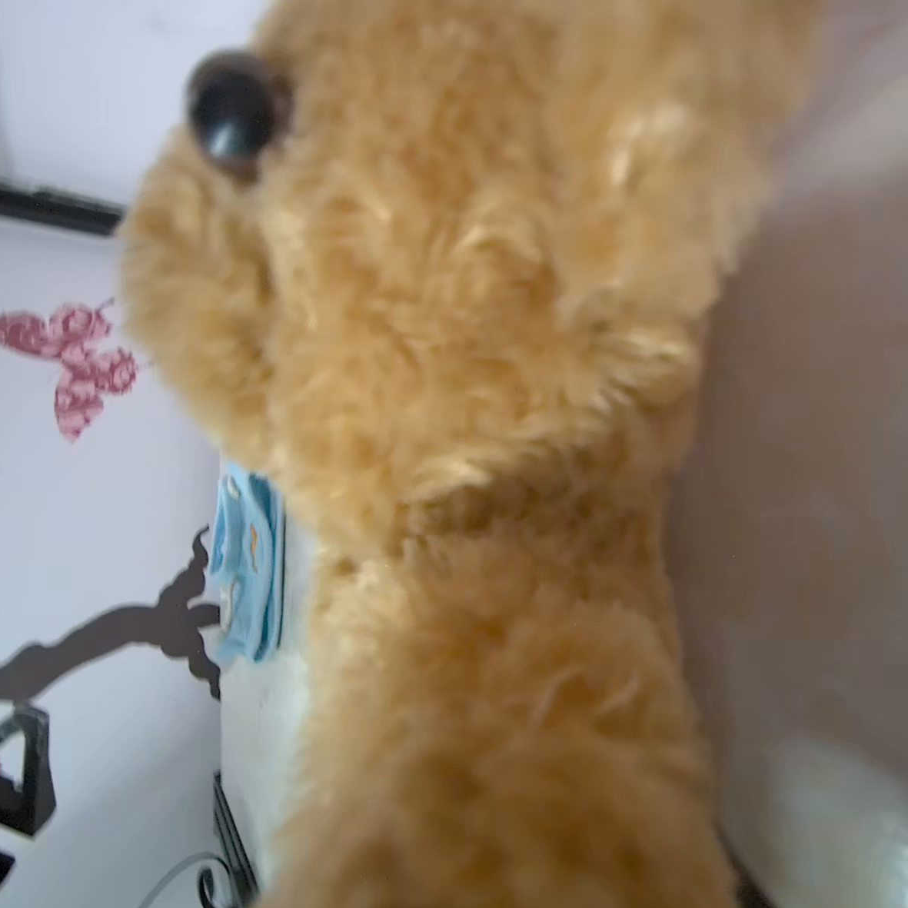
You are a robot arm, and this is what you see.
If this photo were rotated 90 degrees clockwise, would the eye end up above or below the teddy bear?
Answer:
above
When packing items in order from the camera's right side to its left side, would the gripper be packed after the eye?
Answer:
no
